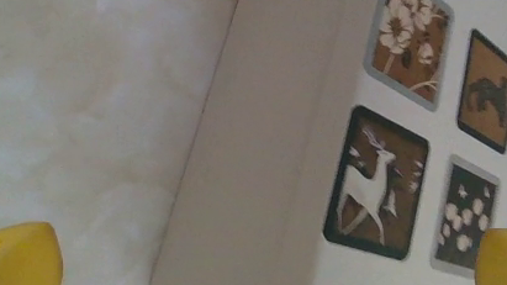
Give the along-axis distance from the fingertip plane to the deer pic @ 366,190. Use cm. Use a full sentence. For the fingertips to be even with the deer pic @ 366,190, the arm must advance 4.2 cm.
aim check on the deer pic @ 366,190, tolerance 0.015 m no
